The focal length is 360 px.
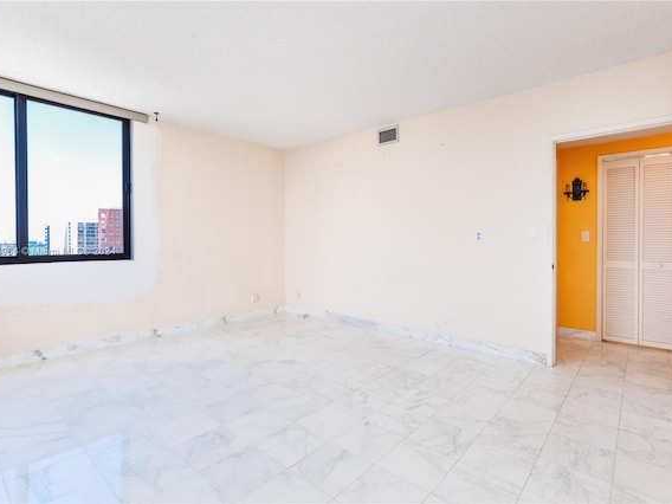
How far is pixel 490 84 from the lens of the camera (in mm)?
3292

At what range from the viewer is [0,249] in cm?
338

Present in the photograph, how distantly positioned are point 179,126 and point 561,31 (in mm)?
4070

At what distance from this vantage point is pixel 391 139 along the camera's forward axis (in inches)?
175

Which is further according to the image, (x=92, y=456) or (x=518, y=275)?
(x=518, y=275)

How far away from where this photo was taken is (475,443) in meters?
2.08

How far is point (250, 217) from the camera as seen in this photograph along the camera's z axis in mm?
5355

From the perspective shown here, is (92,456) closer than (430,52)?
Yes

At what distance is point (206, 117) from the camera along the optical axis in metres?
4.23

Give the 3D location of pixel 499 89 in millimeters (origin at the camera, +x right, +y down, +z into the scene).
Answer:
(1557, -1543, 3395)

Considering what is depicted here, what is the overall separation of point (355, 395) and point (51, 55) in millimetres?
3485

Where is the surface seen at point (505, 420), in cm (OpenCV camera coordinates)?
(111, 110, 233)

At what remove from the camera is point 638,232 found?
3.84 meters

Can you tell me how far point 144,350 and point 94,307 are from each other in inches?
28.8

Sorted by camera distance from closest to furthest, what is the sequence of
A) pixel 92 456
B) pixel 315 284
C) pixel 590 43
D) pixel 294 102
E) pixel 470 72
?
pixel 92 456 < pixel 590 43 < pixel 470 72 < pixel 294 102 < pixel 315 284

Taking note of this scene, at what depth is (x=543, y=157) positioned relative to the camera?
10.8ft

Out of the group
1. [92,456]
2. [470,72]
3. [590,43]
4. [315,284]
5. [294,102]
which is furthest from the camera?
[315,284]

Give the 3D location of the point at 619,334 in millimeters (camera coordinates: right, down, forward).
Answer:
(3181, 923, 3987)

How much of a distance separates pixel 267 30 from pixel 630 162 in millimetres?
3950

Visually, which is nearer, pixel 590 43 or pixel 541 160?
pixel 590 43

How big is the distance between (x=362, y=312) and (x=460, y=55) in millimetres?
3172

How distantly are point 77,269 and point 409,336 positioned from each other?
370 cm

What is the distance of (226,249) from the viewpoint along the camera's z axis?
507cm
